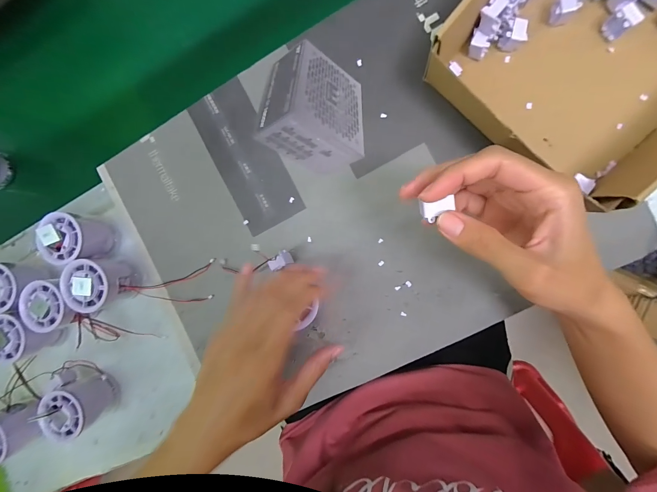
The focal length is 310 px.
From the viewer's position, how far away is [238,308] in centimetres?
24.3

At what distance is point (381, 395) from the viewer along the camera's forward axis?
17.39 inches

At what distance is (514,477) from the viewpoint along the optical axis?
287 mm

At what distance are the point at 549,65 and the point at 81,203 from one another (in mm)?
565

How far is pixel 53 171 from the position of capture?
0.499 m

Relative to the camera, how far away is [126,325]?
379 mm

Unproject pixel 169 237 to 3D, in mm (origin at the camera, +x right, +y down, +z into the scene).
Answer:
(-193, -10, 371)

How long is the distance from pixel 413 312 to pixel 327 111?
0.235 meters

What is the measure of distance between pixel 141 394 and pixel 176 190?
0.855ft

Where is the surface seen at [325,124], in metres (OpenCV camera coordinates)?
(-0.003, -0.132, 0.332)

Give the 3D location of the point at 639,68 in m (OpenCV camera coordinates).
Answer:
(0.286, -0.164, 0.282)

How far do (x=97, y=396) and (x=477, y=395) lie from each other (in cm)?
49.0

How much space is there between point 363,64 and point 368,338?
292 millimetres

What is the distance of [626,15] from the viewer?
26.7cm

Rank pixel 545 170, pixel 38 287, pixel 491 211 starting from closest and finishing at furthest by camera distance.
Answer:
pixel 545 170 < pixel 491 211 < pixel 38 287

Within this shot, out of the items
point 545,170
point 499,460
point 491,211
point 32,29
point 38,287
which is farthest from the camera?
point 32,29

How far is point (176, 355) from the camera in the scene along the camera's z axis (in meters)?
0.378

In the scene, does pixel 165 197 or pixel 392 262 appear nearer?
pixel 392 262

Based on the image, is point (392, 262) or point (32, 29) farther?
point (32, 29)

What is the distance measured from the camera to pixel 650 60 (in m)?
0.280

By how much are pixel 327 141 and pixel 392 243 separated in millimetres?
132

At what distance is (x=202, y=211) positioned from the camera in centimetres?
36.5

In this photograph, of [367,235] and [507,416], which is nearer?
[367,235]
